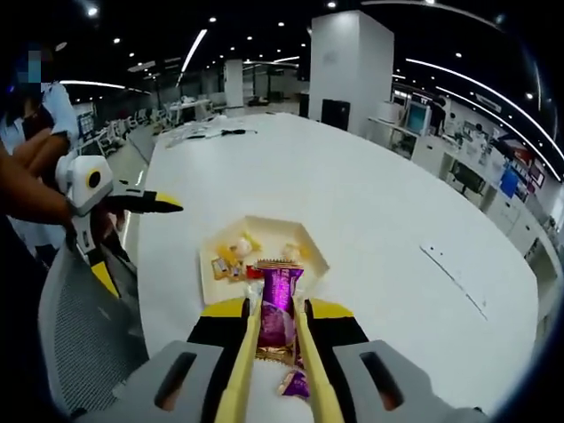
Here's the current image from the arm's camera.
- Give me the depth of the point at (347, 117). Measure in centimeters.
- 237.6 centimeters.
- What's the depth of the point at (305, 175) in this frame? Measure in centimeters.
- 59.4 centimeters.
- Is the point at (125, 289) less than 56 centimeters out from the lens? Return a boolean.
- True
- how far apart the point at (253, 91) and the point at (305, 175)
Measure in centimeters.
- 619.6 centimeters.
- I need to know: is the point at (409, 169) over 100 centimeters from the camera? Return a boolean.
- False
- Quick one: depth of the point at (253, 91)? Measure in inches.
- 209.1 inches.
